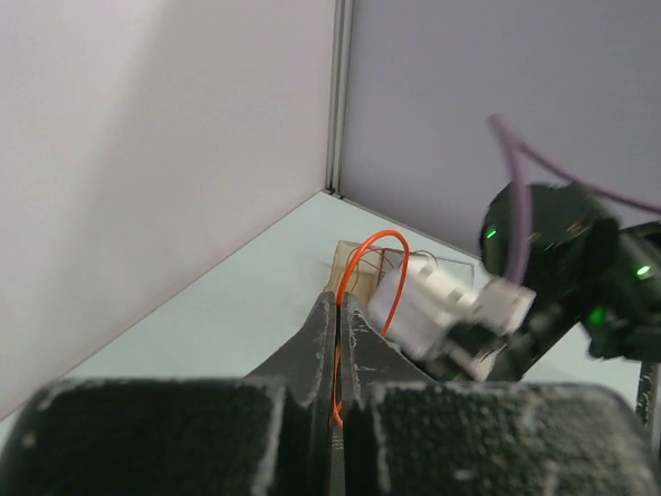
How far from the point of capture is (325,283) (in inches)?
31.33

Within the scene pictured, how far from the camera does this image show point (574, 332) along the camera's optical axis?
2.423 ft

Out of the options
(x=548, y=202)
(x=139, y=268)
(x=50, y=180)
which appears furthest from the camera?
(x=139, y=268)

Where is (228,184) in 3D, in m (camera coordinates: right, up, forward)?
(-0.179, 0.110, 0.770)

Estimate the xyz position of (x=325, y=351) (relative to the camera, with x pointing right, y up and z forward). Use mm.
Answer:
(-1, -22, 93)

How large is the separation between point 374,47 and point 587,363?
68.9 centimetres

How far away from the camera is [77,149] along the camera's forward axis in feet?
1.707

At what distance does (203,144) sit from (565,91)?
59.0 centimetres

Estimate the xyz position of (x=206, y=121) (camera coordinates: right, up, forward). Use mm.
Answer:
(-190, 194, 673)

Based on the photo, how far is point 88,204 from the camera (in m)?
0.560

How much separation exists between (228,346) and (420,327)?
20.56 inches

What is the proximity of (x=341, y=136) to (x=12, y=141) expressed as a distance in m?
0.653

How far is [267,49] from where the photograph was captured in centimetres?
72.4

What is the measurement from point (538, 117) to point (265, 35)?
0.482 m

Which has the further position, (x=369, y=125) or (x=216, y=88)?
(x=369, y=125)

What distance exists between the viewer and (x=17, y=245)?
1.656 feet

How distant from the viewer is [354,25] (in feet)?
2.806

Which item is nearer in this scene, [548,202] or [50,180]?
[548,202]

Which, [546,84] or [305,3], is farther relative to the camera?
[305,3]

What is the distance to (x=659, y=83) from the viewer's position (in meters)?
0.621

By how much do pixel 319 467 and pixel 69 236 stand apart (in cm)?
59.5

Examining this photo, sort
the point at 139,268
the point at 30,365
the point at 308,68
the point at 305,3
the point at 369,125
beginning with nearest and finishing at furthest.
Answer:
1. the point at 30,365
2. the point at 139,268
3. the point at 305,3
4. the point at 308,68
5. the point at 369,125

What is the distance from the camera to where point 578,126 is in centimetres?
71.1
